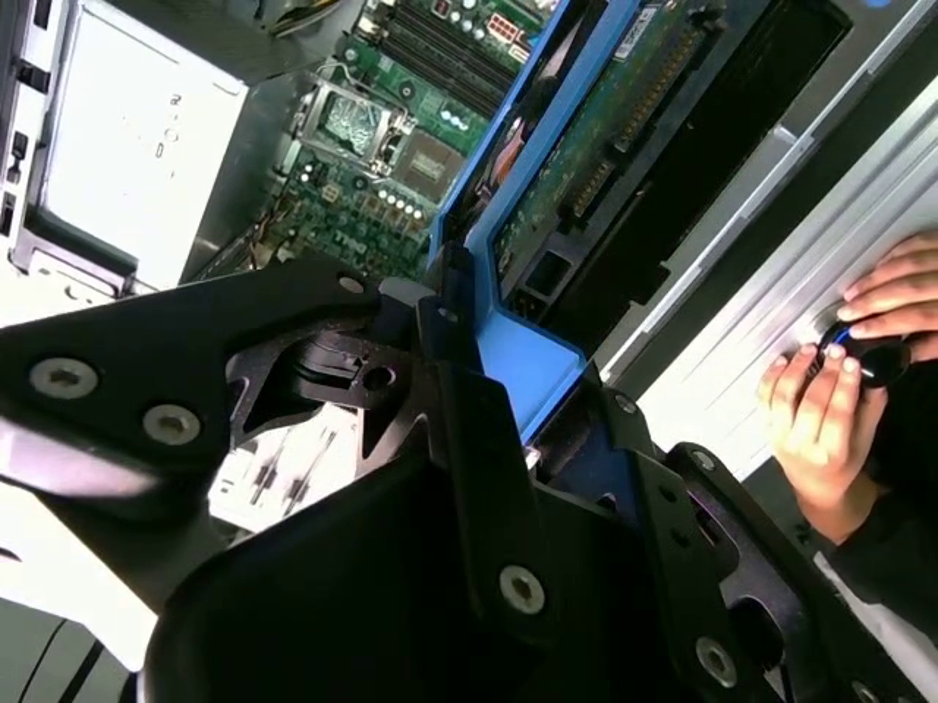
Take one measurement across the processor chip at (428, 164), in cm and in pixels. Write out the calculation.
Real span: about 4.0 cm
Edges: (414, 189), (441, 142)
Span in pixels = sqrt((441 - 414)^2 + (189 - 142)^2) = 54 px
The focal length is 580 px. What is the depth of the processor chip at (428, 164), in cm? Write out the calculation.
Distance = focal length * real span / span in pixels = 580 * 4.0 / 54 = 43.0 cm
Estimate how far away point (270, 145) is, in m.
0.372
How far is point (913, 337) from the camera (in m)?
0.457
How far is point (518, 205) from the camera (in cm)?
15.4
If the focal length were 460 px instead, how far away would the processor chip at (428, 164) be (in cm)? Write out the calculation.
Distance = focal length * real span / span in pixels = 460 * 4.0 / 54 = 34.1 cm
